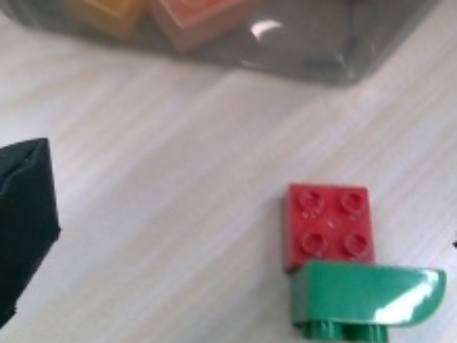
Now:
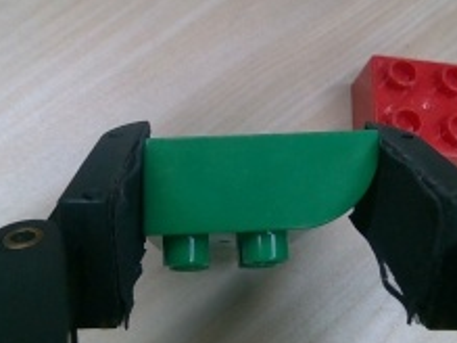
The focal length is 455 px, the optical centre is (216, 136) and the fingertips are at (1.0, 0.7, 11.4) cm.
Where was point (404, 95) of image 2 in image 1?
[312, 219]
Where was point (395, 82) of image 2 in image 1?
[304, 209]
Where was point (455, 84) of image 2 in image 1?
[352, 206]
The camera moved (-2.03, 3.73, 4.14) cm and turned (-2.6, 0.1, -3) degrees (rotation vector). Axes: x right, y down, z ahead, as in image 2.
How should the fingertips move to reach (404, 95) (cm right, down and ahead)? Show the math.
In image 1: (312, 219)
Lens distortion: small
Without the rotation = (312, 219) rotated by (2.6, -0.1, 3) degrees = (307, 203)
Parallax in y = 203 - 95 = 108 px
Pixels from centre = 203 - 136 = 67 px
Depth = (focal length × move down - pixels from centre × move ahead) / parallax = (455 × 3.73 - 67 × 4.14) / 108 = (1697.15 - 277.38) / 108 = 1419.77 / 108 = 13.1 cm
Right of the camera = (x - centre x) × depth / focal length = (404 - 216) × 13.1 / 455 = 5.4 cm
Down from the camera = (y - centre y) × depth / focal length = (95 - 136) × 13.1 / 455 = -1.2 cm
From the fingertips = (right, down, depth) - fingertips = (5.4, -1.2, 13.1) - (1.0, 0.7, 11.4) = (4.4, -1.9, 1.7) cm
If I closed now, would that point be between the fingertips? no
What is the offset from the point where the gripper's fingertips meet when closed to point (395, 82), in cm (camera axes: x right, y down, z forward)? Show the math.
In image 1: (304, 209)
Lens distortion: small
Without the rotation = (304, 209) rotated by (2.6, -0.1, 3) degrees = (299, 192)
Parallax in y = 192 - 82 = 110 px
Pixels from centre = 192 - 136 = 56 px
Depth = (focal length × move down - pixels from centre × move ahead) / parallax = (455 × 3.73 - 56 × 4.14) / 110 = (1697.15 - 231.84) / 110 = 1465.31 / 110 = 13.3 cm
Right of the camera = (x - centre x) × depth / focal length = (395 - 216) × 13.3 / 455 = 5.2 cm
Down from the camera = (y - centre y) × depth / focal length = (82 - 136) × 13.3 / 455 = -1.6 cm
From the fingertips = (right, down, depth) - fingertips = (5.2, -1.6, 13.3) - (1.0, 0.7, 11.4) = (4.2, -2.3, 1.9) cm
If I closed now, would that point be between the fingertips? no
